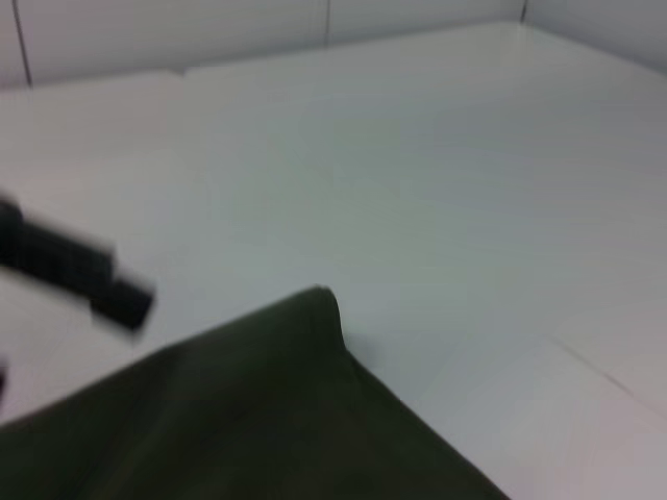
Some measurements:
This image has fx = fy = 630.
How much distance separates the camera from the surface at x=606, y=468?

0.314 meters

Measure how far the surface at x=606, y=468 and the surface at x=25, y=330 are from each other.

0.323 meters

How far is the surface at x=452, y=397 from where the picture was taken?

0.346 meters

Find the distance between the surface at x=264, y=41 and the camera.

0.829 meters

